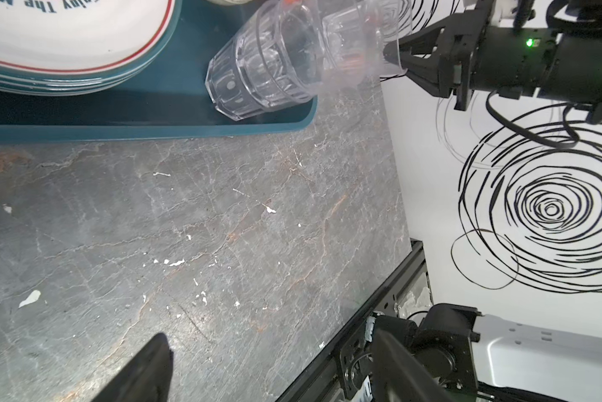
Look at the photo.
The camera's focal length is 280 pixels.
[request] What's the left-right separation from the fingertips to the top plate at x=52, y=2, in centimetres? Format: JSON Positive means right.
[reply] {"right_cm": -13.8}
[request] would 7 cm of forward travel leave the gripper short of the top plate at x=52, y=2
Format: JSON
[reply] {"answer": true}
